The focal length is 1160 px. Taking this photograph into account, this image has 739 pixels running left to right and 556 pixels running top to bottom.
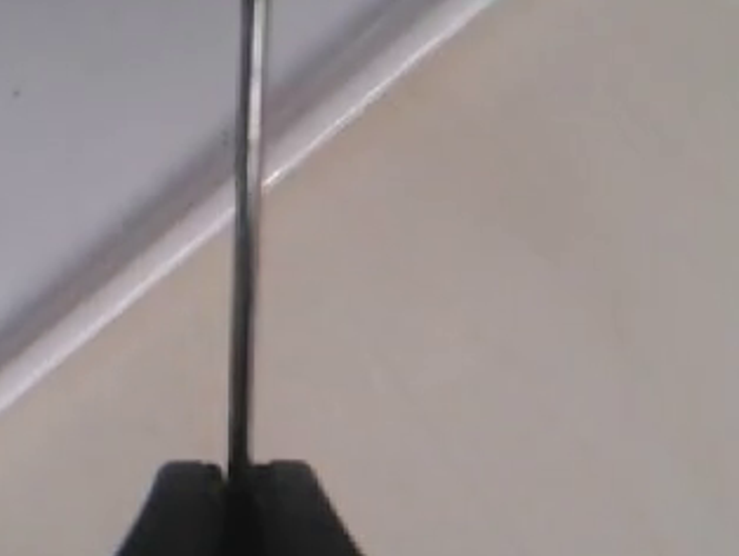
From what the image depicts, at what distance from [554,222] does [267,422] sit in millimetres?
67

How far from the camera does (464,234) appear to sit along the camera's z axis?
0.23m

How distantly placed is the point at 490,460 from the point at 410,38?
0.08 m

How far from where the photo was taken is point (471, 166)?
0.23m

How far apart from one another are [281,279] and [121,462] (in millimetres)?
51

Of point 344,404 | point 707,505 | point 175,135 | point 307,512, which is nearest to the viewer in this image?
point 307,512

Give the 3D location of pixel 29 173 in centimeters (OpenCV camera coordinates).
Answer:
(-7.8, -2.4, 25.9)

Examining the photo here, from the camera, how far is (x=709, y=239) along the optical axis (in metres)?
0.21

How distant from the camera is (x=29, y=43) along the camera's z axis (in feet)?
0.88

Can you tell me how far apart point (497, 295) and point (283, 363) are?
4.4cm

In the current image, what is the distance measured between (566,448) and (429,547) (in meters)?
0.03

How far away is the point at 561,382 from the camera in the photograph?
0.21 metres

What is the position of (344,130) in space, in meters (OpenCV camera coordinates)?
(-0.005, -0.030, 0.238)

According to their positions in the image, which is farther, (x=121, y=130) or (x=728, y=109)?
(x=121, y=130)

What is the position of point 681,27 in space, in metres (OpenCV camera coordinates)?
(0.057, -0.047, 0.223)

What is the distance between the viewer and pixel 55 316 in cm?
24.3

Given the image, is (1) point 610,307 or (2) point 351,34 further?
(2) point 351,34

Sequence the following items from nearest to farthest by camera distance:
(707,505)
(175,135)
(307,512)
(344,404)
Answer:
1. (307,512)
2. (707,505)
3. (344,404)
4. (175,135)

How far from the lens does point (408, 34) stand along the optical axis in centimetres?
23.1

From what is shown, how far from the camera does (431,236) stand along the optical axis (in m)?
0.23

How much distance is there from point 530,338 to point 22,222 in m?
0.12

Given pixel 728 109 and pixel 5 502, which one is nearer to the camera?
pixel 728 109

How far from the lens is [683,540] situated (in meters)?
0.20
